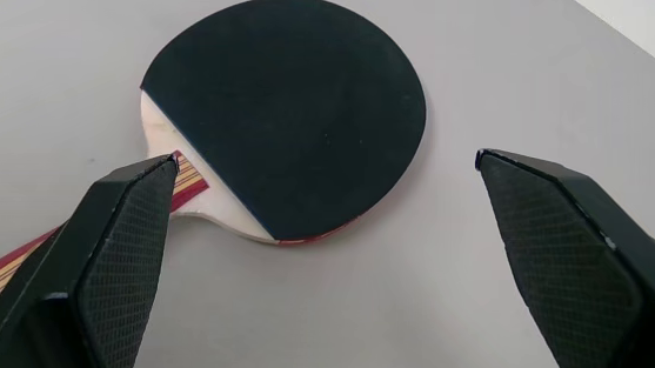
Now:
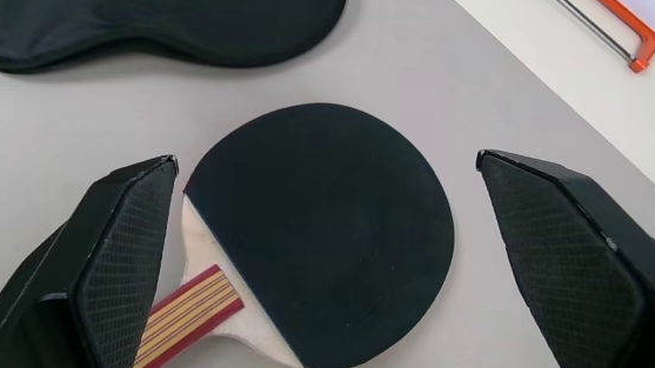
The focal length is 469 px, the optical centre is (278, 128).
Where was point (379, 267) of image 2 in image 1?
[346, 142]
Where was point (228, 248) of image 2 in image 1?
[190, 136]
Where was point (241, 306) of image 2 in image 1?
[205, 186]
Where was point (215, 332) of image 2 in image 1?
[180, 211]
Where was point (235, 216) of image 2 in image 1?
[195, 105]
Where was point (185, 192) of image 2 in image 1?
[142, 87]
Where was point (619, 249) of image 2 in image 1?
on the gripper
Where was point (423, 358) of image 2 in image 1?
[399, 225]
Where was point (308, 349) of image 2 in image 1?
[277, 222]
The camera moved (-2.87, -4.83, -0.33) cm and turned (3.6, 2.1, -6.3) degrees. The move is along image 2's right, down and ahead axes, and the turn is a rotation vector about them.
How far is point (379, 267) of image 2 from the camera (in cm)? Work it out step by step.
Match in image 1: (346, 142)
Lens distortion: small
With the camera's turn undone = (346, 142) rotated by (-3.6, -2.1, 6.3) degrees = (325, 178)
Disparity in y = 178 − 267 = -89 px
Pixels from centre = 178 − 128 = 50 px
Depth = (focal length × move down − pixels from centre × move ahead) / disparity = (469 × (-4.83) − 50 × (-0.33)) / (-89) = (-2265.27 − (-16.5)) / (-89) = -2248.77 / (-89) = 25.3 cm
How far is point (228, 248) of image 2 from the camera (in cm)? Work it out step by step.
Match in image 1: (190, 136)
Lens distortion: small
With the camera's turn undone = (190, 136) rotated by (-3.6, -2.1, 6.3) degrees = (170, 155)
Disparity in y = 155 − 248 = -93 px
Pixels from centre = 155 − 128 = 27 px
Depth = (focal length × move down − pixels from centre × move ahead) / disparity = (469 × (-4.83) − 27 × (-0.33)) / (-93) = (-2265.27 − (-8.91)) / (-93) = -2256.36 / (-93) = 24.3 cm
